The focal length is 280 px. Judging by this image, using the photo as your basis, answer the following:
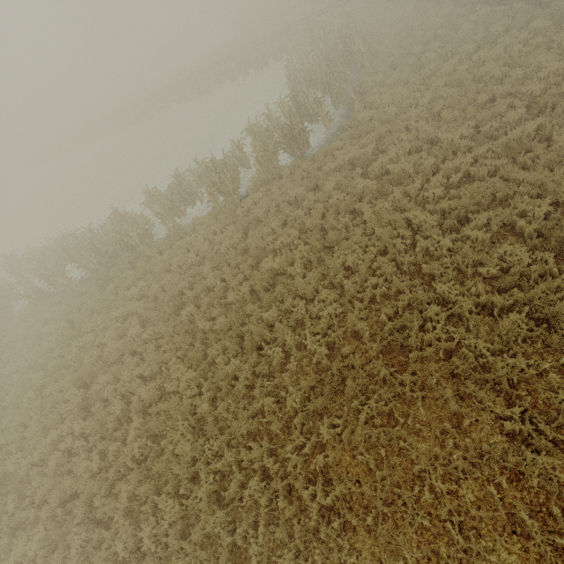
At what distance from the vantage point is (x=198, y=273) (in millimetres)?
11602

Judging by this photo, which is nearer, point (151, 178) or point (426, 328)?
point (426, 328)

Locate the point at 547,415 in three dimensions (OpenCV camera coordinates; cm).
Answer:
(486, 244, 516)

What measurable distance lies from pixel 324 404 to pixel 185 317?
19.1 feet

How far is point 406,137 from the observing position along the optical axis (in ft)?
35.0

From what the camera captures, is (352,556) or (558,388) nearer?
(352,556)

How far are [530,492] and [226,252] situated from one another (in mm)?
10819

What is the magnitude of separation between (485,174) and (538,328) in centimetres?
512

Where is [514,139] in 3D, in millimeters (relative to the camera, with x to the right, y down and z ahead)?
(7160, -4388, 8695)

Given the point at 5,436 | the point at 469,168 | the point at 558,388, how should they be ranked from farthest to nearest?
the point at 5,436
the point at 469,168
the point at 558,388

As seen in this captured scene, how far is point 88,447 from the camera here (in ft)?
29.0

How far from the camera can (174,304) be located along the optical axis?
10859 mm

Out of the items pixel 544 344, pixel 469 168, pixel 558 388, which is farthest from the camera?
pixel 469 168

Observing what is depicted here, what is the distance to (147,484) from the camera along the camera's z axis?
6992 mm

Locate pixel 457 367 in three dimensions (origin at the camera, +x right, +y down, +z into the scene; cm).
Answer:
(381, 184, 612)

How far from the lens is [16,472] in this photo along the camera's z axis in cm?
867

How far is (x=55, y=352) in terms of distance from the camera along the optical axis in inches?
474

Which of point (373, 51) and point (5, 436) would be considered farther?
point (373, 51)

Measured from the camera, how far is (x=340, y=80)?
14.3m
